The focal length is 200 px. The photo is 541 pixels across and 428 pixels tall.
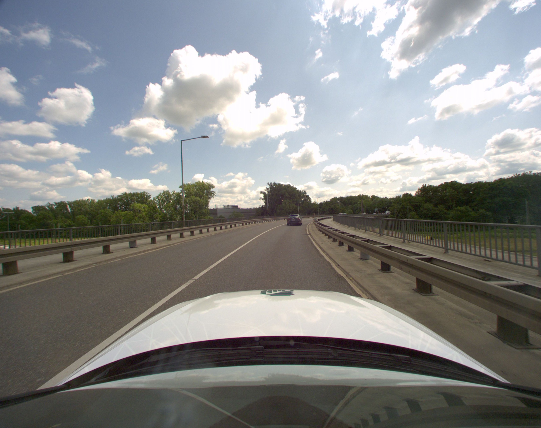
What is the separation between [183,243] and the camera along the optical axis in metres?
10.7

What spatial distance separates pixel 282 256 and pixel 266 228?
14.9m

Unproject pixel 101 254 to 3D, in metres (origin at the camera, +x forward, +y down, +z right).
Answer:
(7.55, 1.54, -6.45)

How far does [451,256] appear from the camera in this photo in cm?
583

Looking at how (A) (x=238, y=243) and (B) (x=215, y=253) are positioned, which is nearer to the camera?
(B) (x=215, y=253)

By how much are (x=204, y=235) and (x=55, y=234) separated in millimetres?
7689

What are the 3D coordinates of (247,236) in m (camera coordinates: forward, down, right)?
(14.28, 1.65, -1.87)

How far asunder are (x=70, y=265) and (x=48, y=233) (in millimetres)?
3853

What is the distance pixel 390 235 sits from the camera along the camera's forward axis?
32.3 ft

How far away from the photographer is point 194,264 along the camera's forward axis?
619 centimetres

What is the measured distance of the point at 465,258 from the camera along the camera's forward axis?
5.54 m

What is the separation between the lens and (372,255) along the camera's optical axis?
4841 millimetres

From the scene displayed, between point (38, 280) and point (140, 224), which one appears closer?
point (38, 280)

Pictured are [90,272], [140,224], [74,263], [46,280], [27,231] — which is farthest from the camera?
[140,224]

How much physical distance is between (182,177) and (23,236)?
12.1 metres

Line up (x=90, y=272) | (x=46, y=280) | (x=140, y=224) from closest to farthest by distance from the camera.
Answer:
(x=46, y=280) → (x=90, y=272) → (x=140, y=224)

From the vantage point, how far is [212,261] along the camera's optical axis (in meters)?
6.66

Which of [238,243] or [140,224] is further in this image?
[140,224]

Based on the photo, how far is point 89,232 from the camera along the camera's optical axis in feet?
32.1

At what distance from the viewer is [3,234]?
22.8 feet

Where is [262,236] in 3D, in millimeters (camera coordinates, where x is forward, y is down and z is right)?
(14193, 1606, -859)

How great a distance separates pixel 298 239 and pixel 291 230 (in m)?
6.52

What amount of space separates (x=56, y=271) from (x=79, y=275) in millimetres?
834
